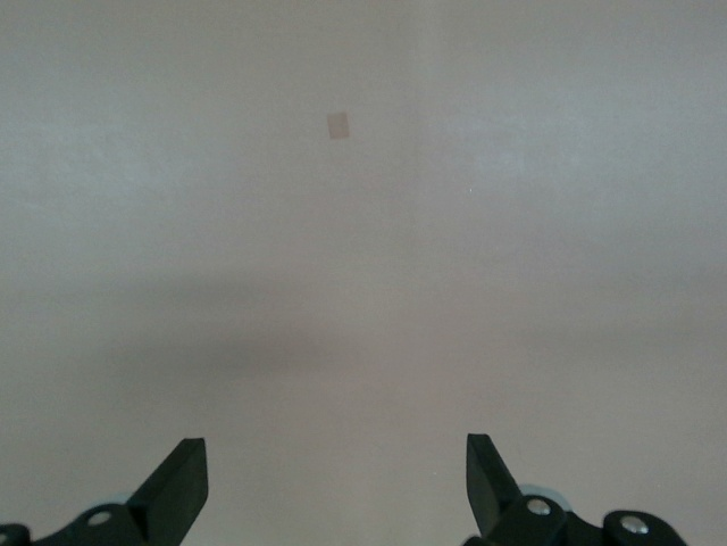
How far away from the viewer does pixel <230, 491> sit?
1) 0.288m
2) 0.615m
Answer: 2)
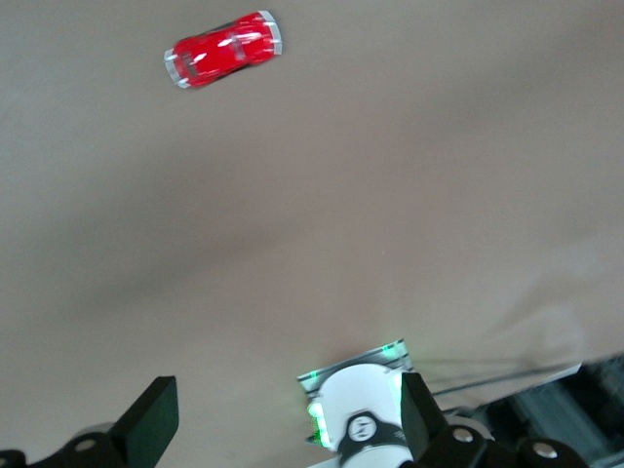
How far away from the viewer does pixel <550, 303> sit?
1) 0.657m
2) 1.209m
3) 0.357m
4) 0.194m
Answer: 1)
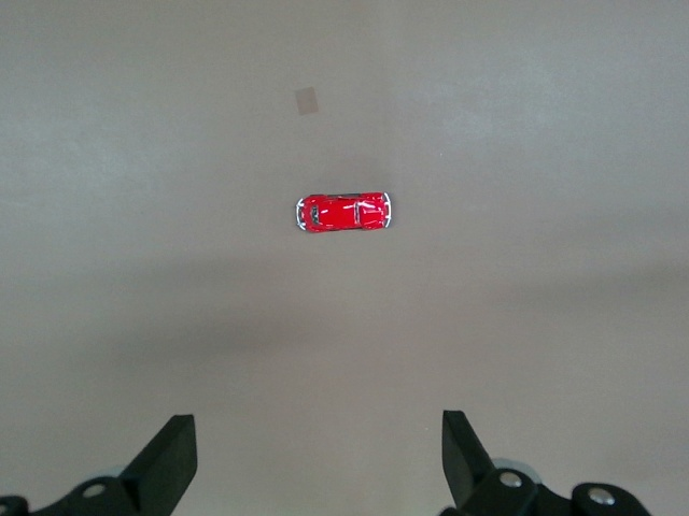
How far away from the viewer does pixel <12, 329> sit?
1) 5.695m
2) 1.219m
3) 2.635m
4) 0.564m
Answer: 4)
